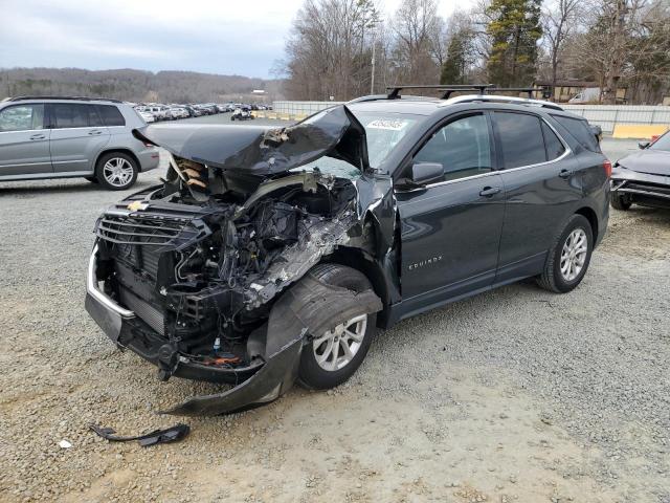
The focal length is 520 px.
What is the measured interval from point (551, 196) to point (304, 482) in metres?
3.41

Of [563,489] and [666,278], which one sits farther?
[666,278]

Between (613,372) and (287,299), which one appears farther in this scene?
(613,372)

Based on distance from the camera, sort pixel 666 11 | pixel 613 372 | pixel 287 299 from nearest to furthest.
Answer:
pixel 287 299
pixel 613 372
pixel 666 11

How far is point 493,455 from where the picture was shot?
2863 mm

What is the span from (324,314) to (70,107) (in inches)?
373

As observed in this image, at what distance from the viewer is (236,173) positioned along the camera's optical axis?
3398 millimetres

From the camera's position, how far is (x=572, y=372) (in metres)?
3.74

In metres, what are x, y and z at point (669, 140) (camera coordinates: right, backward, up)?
(5.67, -8.80, 1.87)

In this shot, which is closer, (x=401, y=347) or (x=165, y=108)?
(x=401, y=347)

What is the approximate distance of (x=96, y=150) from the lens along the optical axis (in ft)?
34.0

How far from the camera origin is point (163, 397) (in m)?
3.35

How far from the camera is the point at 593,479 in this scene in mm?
2691

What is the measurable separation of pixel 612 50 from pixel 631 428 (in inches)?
1551

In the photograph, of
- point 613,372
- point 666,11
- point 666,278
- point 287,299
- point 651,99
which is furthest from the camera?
point 651,99

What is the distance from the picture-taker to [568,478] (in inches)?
106

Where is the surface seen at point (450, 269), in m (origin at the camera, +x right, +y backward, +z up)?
(0.89, -3.99, -0.14)

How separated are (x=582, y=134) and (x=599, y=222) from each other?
92 centimetres

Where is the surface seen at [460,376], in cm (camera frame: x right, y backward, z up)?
(88, -367, -88)

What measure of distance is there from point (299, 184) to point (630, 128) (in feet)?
84.4

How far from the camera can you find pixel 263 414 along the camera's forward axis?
321cm

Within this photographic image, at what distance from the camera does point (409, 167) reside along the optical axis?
371cm

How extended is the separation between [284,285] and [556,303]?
316cm
